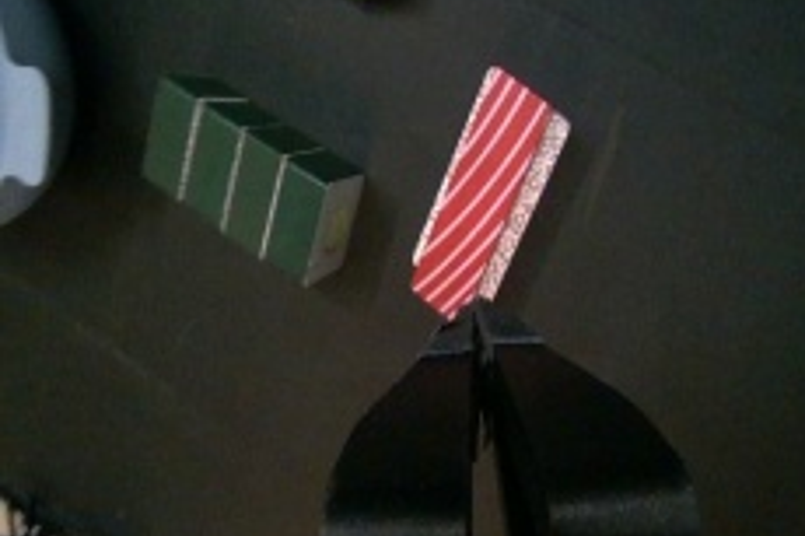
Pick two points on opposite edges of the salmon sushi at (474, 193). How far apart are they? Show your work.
Real span ≈ 3.6 cm
Opposite edges: (442, 179), (529, 218)
Apparent span = √((529 − 442)² + (218 − 179)²) = 95 px
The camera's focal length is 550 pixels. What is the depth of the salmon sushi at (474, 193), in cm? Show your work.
Distance = focal length × real span ÷ apparent span = 550 × 3.6 ÷ 95 = 20.8 cm
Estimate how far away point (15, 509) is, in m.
0.348
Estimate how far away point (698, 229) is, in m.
0.220
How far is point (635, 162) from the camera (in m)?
0.223
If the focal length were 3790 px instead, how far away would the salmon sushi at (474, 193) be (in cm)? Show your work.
Distance = focal length × real span ÷ apparent span = 3790 × 3.6 ÷ 95 = 143.6 cm
